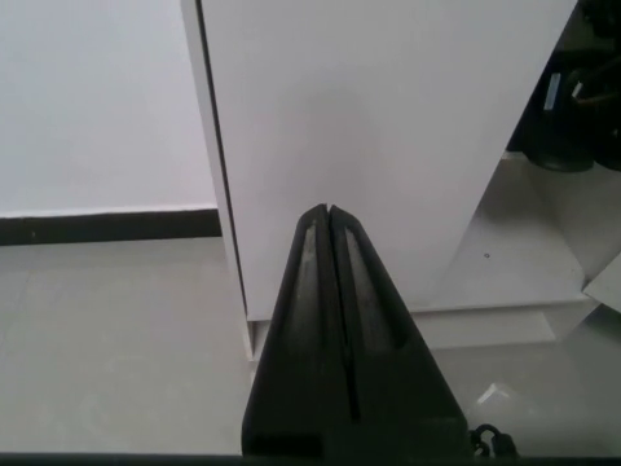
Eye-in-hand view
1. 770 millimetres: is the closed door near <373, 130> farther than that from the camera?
No.
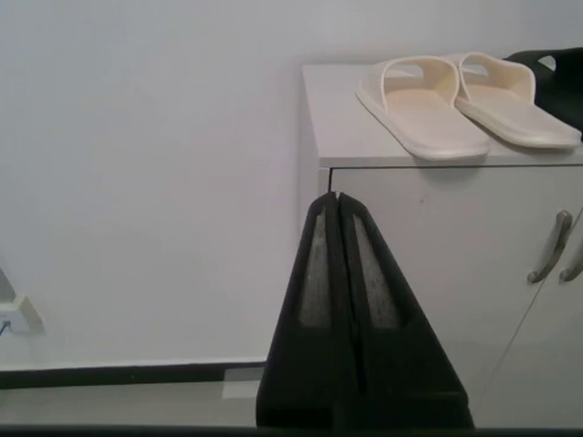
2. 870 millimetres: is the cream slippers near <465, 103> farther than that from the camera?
No.
